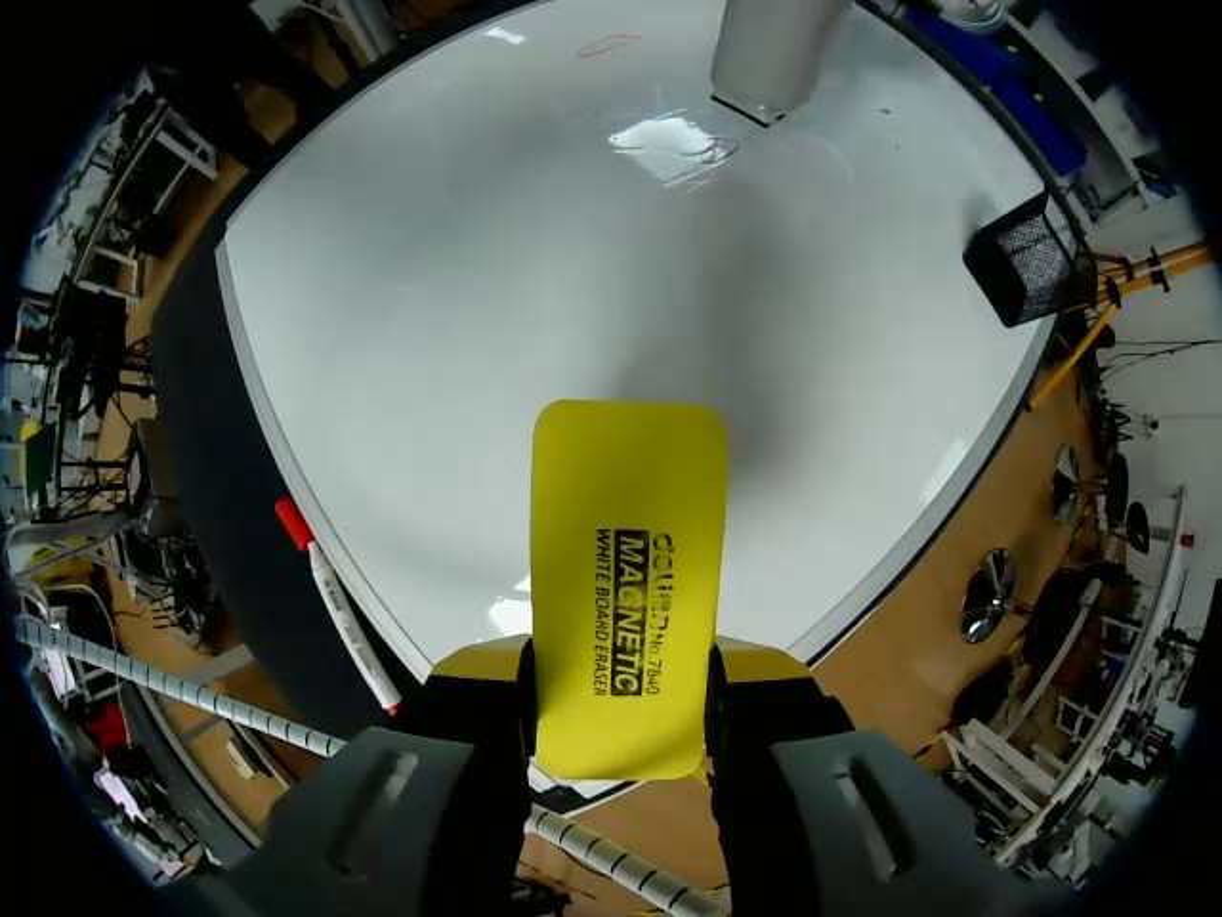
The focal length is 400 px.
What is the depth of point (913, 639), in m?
0.211
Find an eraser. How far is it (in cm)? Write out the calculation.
Pixel: (627, 574)
Edges: (532, 588), (719, 592)
Span in the image = √((719 − 532)² + (592 − 588)²) = 187 px
Physical span ≈ 4.4 cm
Distance = focal length × physical span ÷ span in the image = 400 × 4.4 ÷ 187 = 9.4 cm
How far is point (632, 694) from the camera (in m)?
0.088
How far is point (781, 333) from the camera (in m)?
0.196
